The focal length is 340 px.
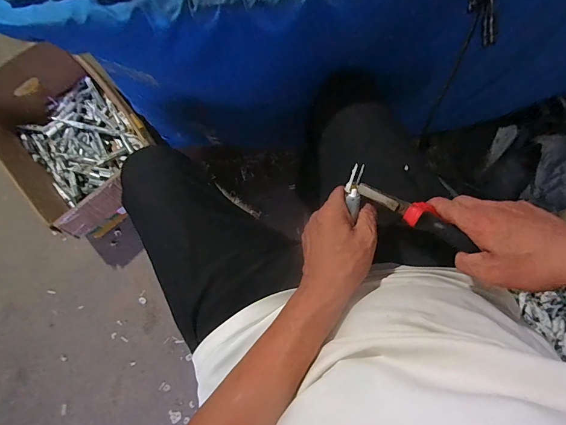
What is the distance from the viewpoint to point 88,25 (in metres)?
0.395

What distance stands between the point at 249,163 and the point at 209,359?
2.305ft

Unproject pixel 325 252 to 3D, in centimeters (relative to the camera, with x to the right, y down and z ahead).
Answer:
(4.2, 4.0, 32.6)

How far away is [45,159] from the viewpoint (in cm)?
97.7

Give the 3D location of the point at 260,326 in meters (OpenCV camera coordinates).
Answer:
(-0.024, 0.127, 0.372)

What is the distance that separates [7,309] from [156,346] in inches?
16.62

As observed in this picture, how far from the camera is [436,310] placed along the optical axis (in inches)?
11.68

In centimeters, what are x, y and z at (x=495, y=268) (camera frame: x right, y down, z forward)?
(18.2, 4.9, 28.4)

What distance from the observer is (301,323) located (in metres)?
0.294

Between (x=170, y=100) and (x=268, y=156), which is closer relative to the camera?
(x=170, y=100)

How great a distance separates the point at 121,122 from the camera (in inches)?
39.80

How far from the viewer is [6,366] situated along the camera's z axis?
0.898 metres

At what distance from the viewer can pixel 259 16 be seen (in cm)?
41.0

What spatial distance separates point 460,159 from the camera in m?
0.929

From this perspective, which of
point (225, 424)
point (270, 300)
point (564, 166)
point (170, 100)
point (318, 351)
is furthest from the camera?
point (564, 166)

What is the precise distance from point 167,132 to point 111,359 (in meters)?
0.616

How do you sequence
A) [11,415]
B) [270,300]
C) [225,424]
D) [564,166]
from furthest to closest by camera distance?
[11,415] → [564,166] → [270,300] → [225,424]

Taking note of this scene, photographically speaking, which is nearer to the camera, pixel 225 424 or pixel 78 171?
pixel 225 424

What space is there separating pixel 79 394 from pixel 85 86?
859mm

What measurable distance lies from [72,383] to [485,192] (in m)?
1.218

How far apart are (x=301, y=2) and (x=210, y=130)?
0.373 meters

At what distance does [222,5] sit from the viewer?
0.391m
